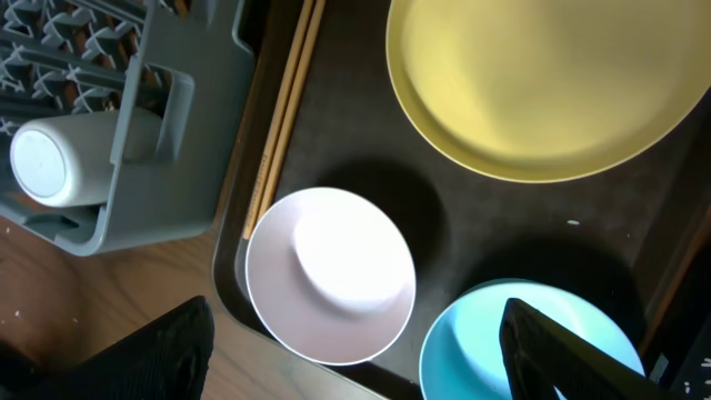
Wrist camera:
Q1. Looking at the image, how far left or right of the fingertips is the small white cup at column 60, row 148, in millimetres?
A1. Left by 182 mm.

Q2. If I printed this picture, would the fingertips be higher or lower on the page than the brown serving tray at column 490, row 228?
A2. Lower.

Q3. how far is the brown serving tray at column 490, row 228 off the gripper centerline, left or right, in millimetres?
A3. Right by 94 mm.

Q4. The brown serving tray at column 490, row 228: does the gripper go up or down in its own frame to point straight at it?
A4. Down.

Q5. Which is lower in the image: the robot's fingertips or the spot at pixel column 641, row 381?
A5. The spot at pixel column 641, row 381.

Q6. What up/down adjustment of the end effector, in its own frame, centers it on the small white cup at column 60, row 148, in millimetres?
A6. Up by 7 mm.

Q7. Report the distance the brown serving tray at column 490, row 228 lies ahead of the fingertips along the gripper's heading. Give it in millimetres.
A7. Approx. 146 mm.

